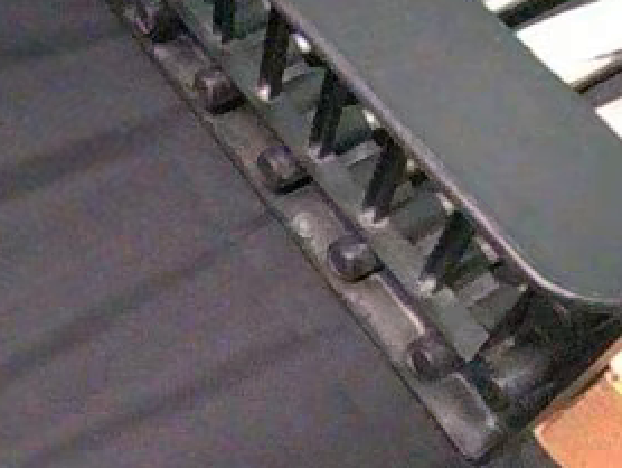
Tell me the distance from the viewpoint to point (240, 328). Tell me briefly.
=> Close to 223 mm.
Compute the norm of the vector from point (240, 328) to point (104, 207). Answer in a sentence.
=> It comes to 52 mm.
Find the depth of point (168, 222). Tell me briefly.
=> Roughly 238 mm.
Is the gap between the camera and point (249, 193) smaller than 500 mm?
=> yep
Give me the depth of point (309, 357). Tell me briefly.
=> Depth: 221 mm.
